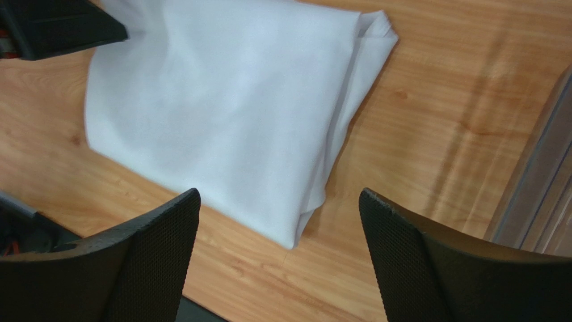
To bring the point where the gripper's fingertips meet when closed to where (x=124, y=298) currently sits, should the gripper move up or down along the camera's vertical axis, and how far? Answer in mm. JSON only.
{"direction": "down", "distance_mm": 21}

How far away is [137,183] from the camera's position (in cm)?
32.5

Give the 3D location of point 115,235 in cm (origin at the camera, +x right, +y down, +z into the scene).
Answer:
(-5.1, 2.3, 8.7)

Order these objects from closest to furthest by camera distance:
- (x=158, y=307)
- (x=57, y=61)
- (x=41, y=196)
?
1. (x=158, y=307)
2. (x=57, y=61)
3. (x=41, y=196)

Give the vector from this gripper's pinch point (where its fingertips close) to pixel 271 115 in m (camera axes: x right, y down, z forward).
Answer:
(-0.008, -0.053, 0.086)

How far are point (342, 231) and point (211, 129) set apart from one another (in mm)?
145

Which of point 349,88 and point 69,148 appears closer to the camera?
point 349,88

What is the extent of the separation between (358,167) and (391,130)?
1.55 inches

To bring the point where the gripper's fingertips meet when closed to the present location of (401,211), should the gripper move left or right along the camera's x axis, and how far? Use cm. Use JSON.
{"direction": "right", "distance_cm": 4.6}

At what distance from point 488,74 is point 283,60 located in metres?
0.151

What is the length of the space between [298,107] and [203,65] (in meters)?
0.098

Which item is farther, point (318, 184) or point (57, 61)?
point (57, 61)

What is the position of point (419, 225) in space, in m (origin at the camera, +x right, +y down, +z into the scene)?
(0.045, 0.021, 0.094)

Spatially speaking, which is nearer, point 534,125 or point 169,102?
point 534,125

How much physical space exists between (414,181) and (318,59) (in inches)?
4.83

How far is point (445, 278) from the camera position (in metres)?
0.071

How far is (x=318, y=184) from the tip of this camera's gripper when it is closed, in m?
0.086

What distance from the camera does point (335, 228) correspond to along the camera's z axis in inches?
9.94

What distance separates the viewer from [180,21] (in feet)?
0.854

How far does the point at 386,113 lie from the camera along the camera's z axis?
0.760ft

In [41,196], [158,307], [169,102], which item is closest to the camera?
[158,307]

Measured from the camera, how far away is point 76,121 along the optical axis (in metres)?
0.351

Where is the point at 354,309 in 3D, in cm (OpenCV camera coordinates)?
(6.4, 13.2, 25.2)

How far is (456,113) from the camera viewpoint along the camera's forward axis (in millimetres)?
215

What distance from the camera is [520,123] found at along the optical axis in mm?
202

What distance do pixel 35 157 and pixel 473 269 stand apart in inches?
19.37

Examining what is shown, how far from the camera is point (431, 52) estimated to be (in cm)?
21.8
